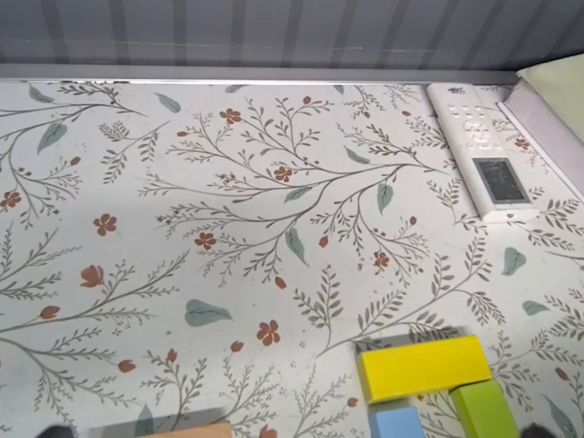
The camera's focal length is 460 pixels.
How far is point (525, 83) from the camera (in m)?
0.474
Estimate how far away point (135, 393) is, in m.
0.282
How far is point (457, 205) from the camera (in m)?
0.415
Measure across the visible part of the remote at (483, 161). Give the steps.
Actual size ~ 15.3 cm
Edge pixels: (445, 83), (512, 221)
Apparent size = sqrt((512 - 445)**2 + (221 - 83)**2) = 153 px
